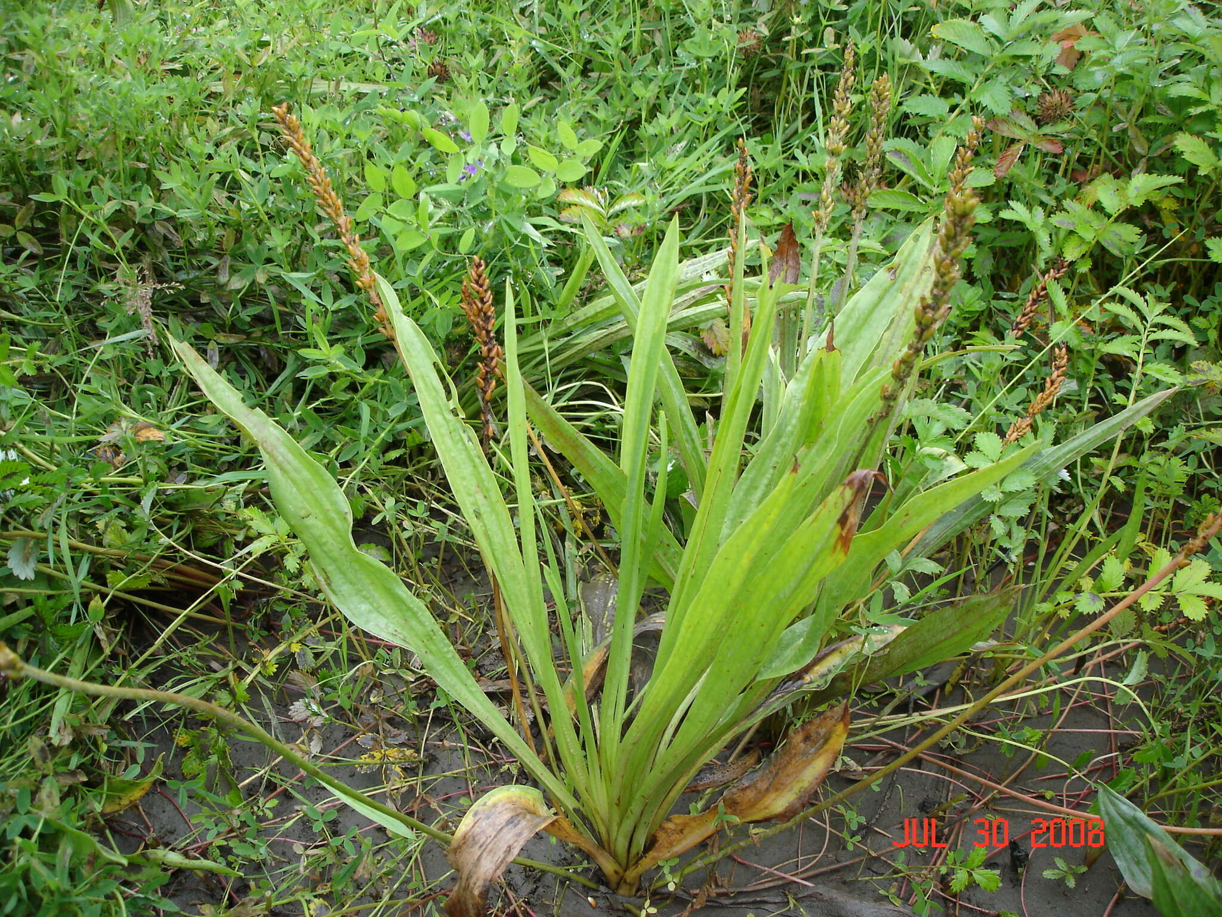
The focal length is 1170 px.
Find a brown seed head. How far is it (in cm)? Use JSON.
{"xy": [941, 264], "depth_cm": 38.7}
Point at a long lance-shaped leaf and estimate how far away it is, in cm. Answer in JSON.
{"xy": [635, 487], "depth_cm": 48.8}
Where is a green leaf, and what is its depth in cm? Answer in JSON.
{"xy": [353, 564], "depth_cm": 48.5}
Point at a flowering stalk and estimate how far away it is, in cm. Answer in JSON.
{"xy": [826, 191], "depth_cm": 52.3}
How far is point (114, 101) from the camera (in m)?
0.685
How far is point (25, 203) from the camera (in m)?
0.701
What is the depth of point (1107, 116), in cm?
74.3
